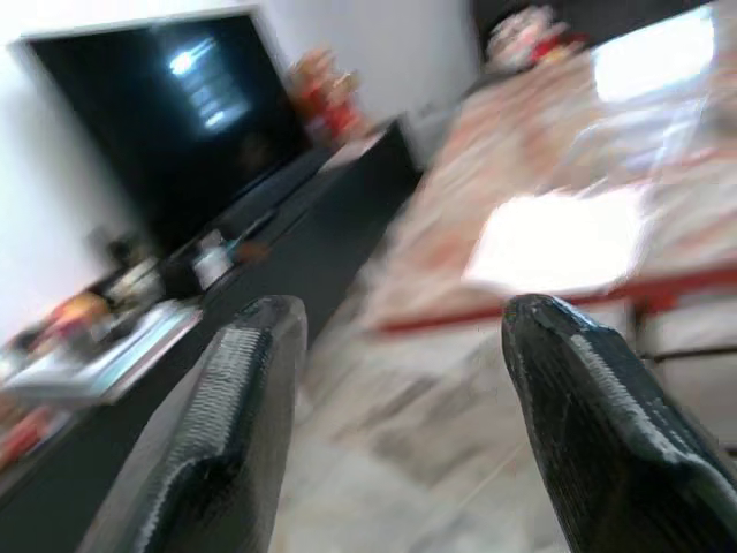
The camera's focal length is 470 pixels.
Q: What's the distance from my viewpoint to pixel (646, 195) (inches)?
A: The depth is 14.7 inches.
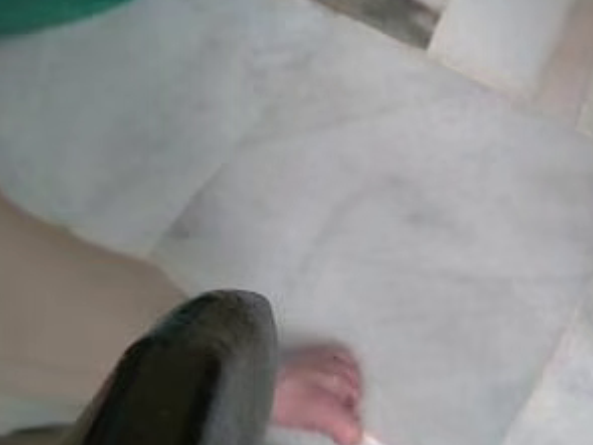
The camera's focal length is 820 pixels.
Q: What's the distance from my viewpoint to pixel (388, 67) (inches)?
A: The depth is 30.9 inches.
